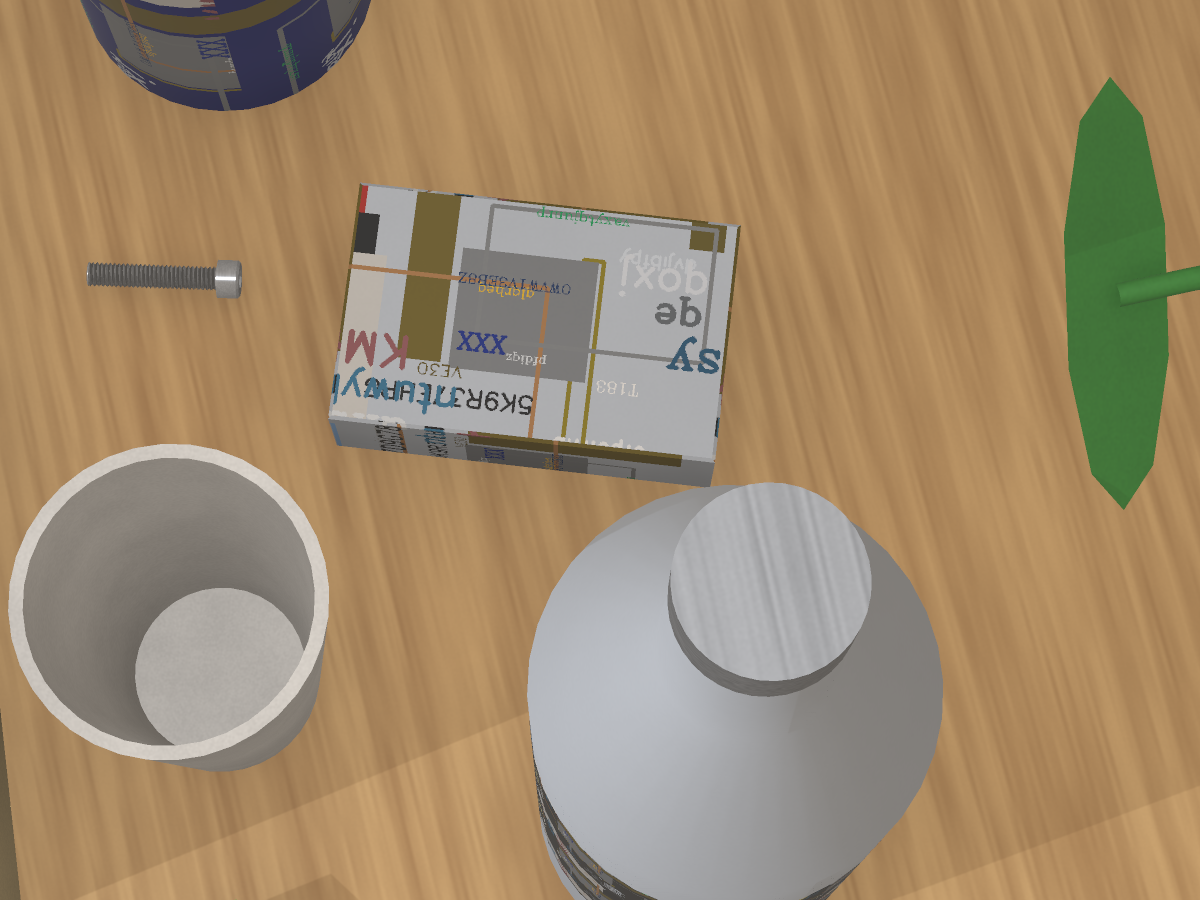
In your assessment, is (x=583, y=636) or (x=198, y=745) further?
(x=198, y=745)

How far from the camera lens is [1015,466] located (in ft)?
2.655

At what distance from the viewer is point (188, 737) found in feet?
2.592

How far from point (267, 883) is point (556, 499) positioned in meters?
0.114

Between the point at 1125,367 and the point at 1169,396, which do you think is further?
the point at 1169,396

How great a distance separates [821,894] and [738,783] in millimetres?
99

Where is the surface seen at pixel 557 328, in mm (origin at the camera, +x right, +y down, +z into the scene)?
(-10, -28, 784)

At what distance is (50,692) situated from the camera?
68.9 cm

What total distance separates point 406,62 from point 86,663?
0.180m

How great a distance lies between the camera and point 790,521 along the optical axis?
499 millimetres

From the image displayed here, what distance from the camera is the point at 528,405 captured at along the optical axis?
0.780m

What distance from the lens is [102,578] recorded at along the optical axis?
0.746m

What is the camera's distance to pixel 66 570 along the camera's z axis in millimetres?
720

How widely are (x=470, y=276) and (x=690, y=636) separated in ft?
0.989

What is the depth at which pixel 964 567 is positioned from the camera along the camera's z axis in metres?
0.804

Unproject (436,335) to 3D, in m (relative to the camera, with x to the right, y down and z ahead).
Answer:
(-0.038, -0.027, 0.783)

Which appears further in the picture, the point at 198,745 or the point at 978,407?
the point at 978,407
